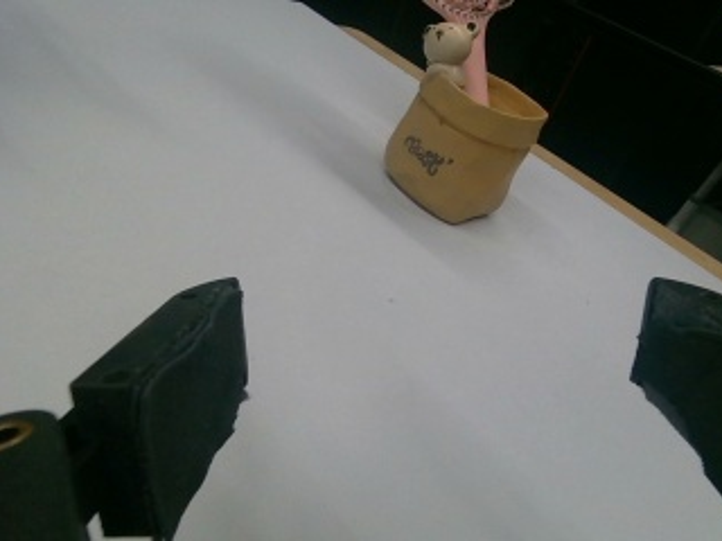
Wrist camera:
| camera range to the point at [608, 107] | 162.9 cm |
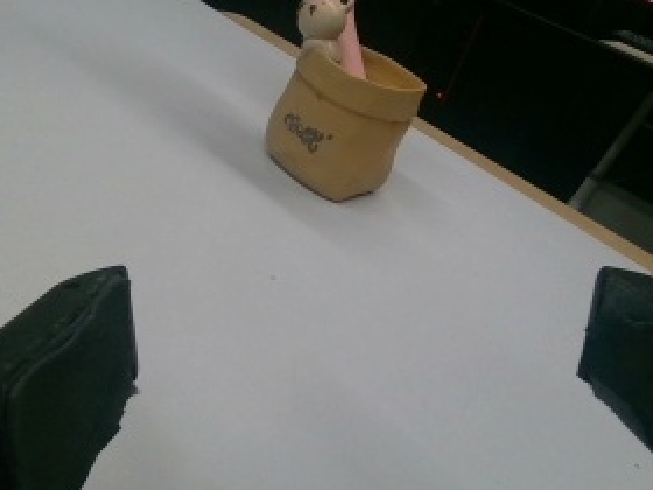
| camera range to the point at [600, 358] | 8.5 cm |
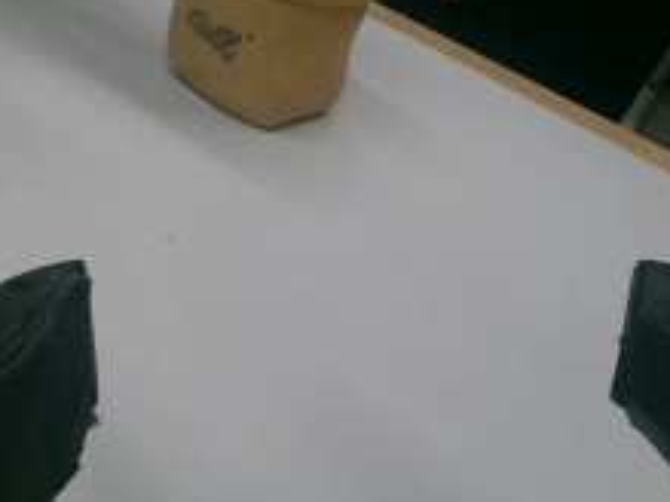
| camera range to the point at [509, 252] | 27.4 cm |
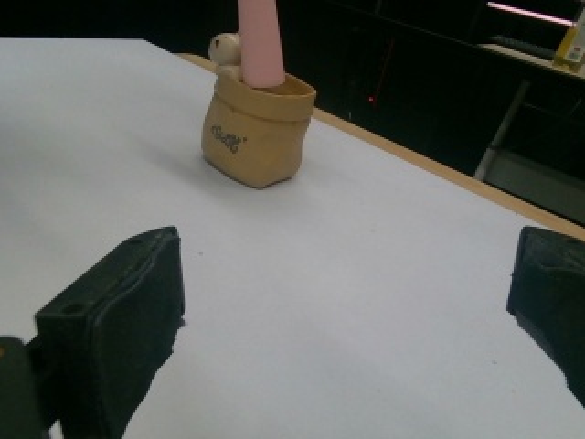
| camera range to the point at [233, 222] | 27.5 cm |
